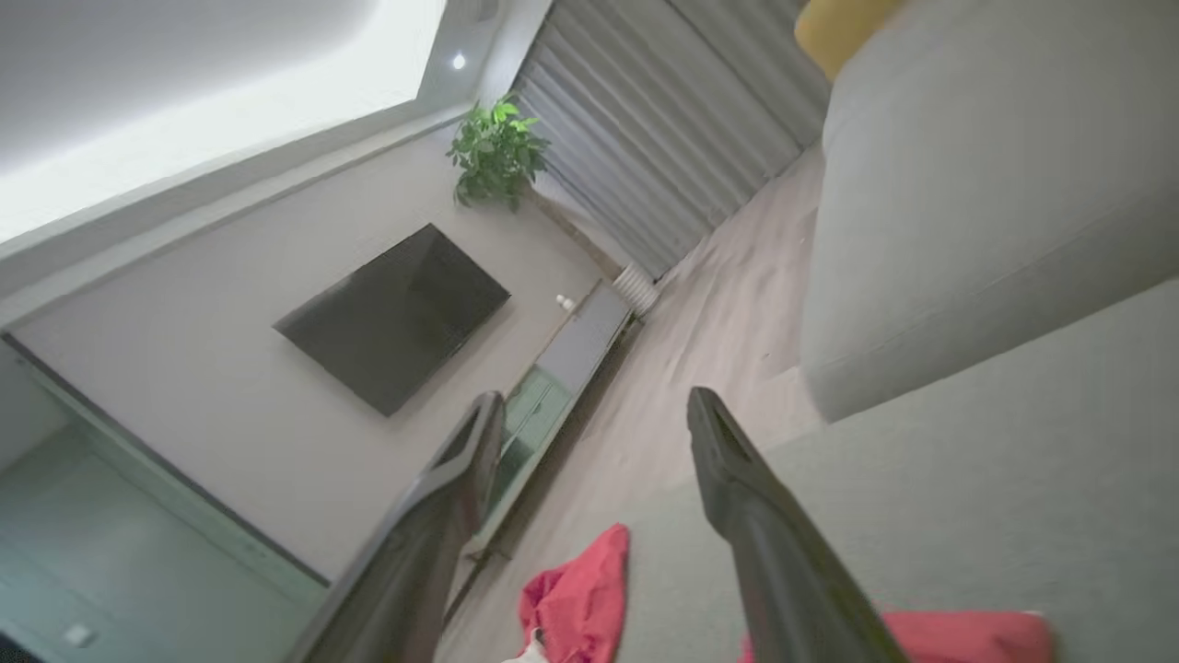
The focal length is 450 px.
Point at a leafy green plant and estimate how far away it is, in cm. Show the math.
Location: (497, 148)
Opposite edges: (462, 203), (522, 119)
Span in the image = √((522 - 462)² + (203 - 119)²) = 103 px
True span ≈ 75.3 cm
Distance = focal length × true span / span in the image = 450 × 75.3 / 103 = 329.0 cm
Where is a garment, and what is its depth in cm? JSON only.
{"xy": [575, 597], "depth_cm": 49.8}
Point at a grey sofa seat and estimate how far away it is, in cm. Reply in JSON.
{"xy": [988, 491], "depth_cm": 26.3}
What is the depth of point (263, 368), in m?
2.147
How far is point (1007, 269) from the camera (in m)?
0.437
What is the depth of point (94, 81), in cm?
161.1
